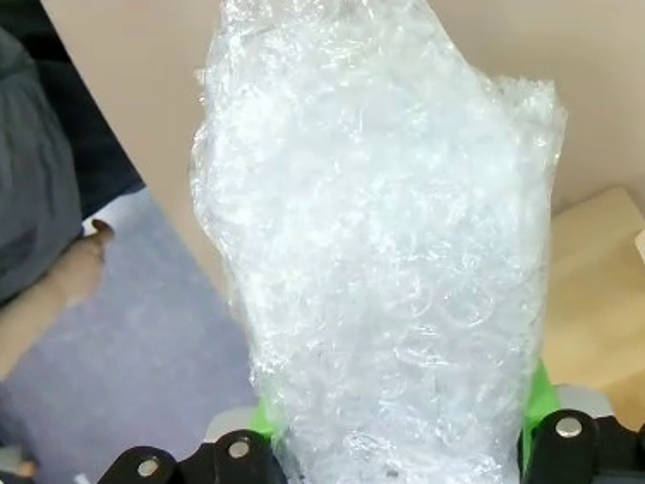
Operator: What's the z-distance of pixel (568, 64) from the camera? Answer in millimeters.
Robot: 430 mm
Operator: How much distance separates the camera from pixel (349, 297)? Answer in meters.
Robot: 0.104 m
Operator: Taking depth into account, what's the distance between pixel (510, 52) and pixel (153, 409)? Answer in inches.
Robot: 74.3 in
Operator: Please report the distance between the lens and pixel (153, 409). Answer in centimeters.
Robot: 203.0 cm
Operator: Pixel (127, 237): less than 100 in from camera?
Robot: yes
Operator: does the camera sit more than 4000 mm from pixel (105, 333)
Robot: no
